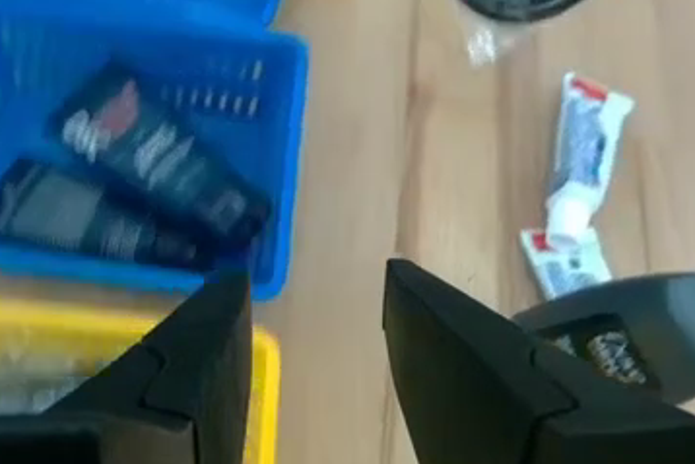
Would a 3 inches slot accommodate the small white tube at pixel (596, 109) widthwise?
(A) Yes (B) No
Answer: (A)
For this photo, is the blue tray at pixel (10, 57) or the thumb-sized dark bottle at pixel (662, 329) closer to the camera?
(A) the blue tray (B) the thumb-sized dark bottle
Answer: (B)
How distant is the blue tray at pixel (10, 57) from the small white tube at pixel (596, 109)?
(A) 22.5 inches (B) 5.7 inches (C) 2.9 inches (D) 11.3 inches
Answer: (D)
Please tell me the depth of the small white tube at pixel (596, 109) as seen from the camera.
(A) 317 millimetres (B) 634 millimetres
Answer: (A)
